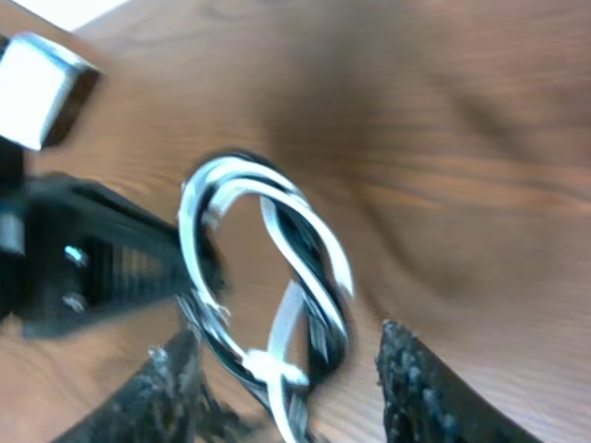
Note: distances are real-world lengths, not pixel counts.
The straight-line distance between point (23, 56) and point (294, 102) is 27 cm.
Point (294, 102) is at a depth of 40 cm.
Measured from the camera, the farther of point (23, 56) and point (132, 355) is point (132, 355).
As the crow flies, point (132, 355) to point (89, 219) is 34 cm.
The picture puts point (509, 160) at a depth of 27 cm.
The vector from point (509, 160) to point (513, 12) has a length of 11 cm.
